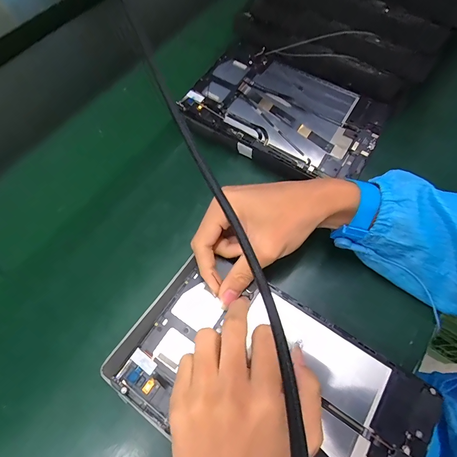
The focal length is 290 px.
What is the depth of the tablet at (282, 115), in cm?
38.0
